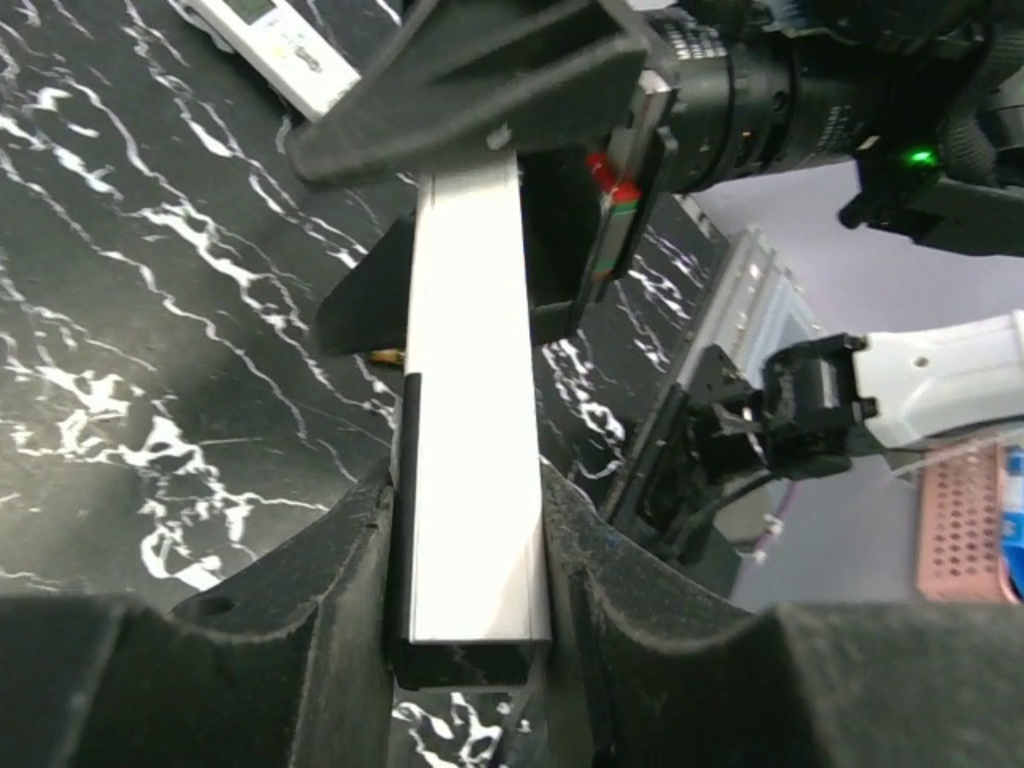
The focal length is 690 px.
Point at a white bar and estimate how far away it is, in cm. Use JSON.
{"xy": [479, 576], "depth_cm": 11.0}
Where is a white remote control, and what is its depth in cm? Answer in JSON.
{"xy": [280, 48], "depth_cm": 40.9}
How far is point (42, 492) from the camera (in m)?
0.291
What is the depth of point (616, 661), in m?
0.069
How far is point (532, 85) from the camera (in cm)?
15.3
